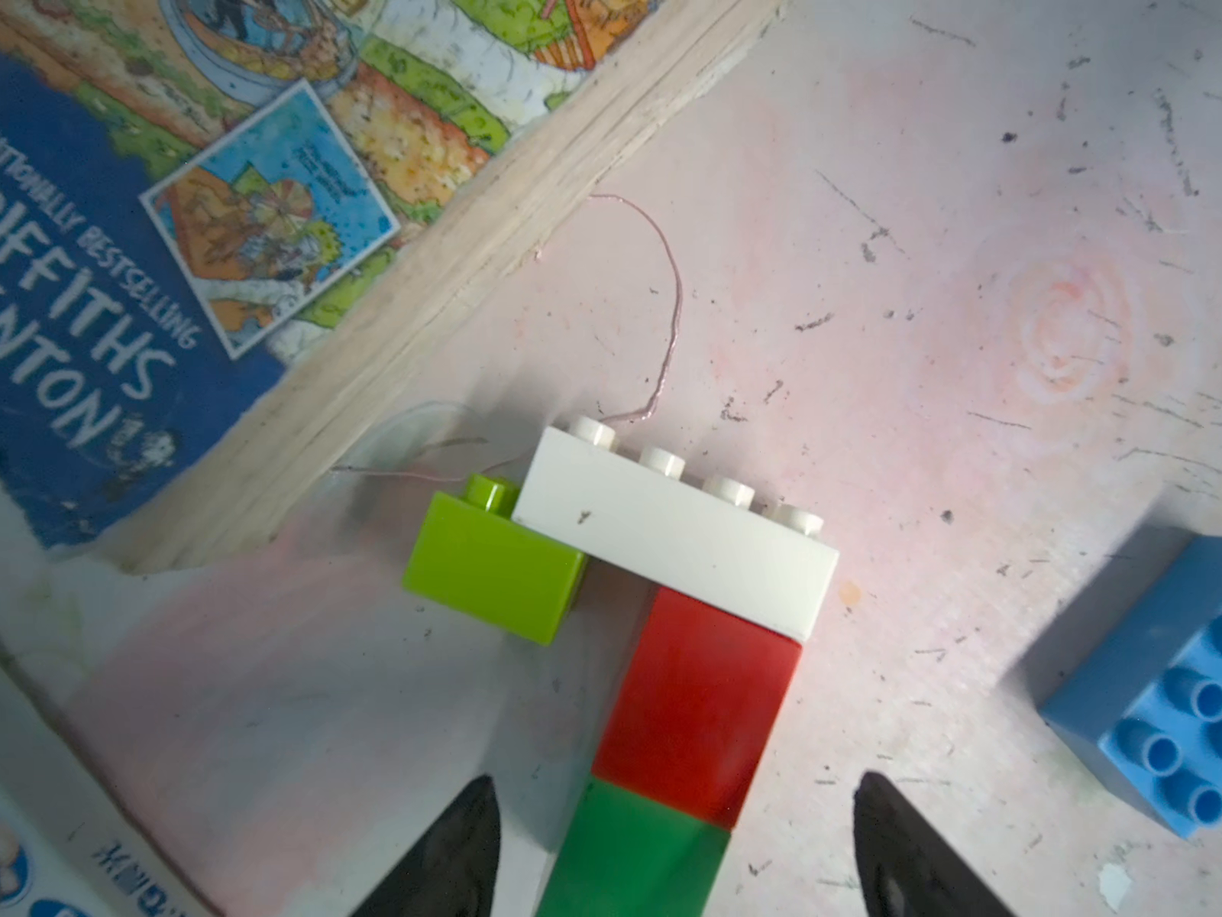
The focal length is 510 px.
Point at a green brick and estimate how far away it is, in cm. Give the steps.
Position in the image: (486, 568)
Edges: (424, 523), (577, 584)
Size in pixels = √((577 − 424)² + (584 − 523)²) = 165 px
Physical size ≈ 3.2 cm
Depth = focal length × physical size ÷ size in pixels = 510 × 3.2 ÷ 165 = 9.9 cm
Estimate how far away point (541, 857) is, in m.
0.134
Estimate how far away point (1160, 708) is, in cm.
12.2
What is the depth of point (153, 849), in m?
0.126
